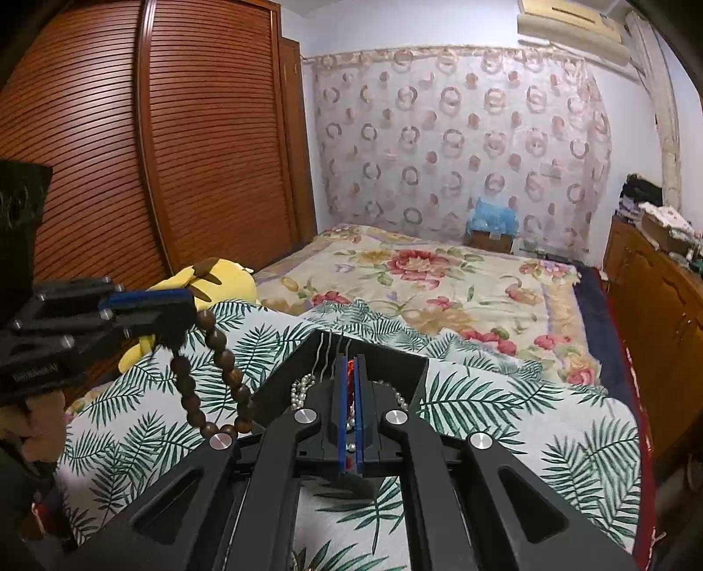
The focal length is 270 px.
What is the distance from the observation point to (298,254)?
4.098 feet

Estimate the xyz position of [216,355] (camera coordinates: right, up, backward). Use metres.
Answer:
(-0.075, -0.034, -0.138)

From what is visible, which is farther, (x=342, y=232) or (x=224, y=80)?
(x=342, y=232)

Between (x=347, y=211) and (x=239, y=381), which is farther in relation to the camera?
(x=347, y=211)

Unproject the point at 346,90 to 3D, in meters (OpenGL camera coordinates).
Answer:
(-0.032, 1.629, -1.689)

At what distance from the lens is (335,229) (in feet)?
4.873

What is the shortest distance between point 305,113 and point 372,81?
2.040 feet

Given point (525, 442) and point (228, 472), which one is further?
point (525, 442)

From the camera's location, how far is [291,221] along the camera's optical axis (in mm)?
1367

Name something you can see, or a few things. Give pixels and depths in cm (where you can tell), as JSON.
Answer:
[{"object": "wardrobe", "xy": [176, 154], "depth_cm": 70.1}, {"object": "leaf cloth", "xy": [527, 417], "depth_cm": 21.5}, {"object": "pearl necklace", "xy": [303, 387]}, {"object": "red braided cord bracelet", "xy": [350, 368]}, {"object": "black jewelry box", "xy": [409, 365], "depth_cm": 24.7}]

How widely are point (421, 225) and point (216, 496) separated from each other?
2.160 meters

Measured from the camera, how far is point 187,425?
0.798 feet

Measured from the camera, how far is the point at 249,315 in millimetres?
422

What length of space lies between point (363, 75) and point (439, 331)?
6.561 ft

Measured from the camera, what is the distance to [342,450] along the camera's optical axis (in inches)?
2.64

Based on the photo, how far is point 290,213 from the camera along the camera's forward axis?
4.396 feet

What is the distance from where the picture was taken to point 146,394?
10.94 inches

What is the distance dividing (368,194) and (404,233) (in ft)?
1.417
